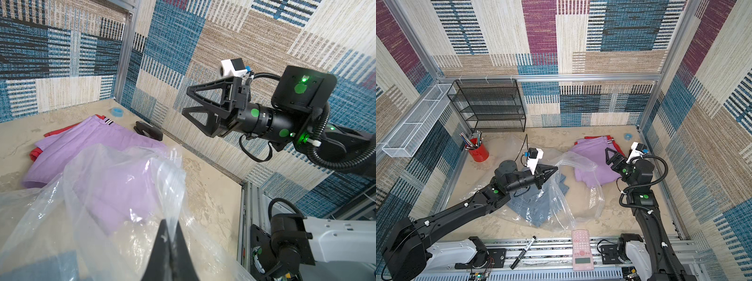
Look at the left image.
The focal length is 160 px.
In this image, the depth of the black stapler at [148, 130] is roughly 61.1cm.
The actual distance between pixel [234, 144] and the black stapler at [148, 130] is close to 35.4cm.
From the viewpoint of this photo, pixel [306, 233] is 33.3cm away.
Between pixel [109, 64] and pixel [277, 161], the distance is 80.3cm.
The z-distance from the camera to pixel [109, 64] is 67.9cm.
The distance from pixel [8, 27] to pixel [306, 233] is 78.3cm.
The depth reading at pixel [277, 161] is 64.3cm.
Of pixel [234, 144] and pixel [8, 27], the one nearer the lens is pixel [8, 27].
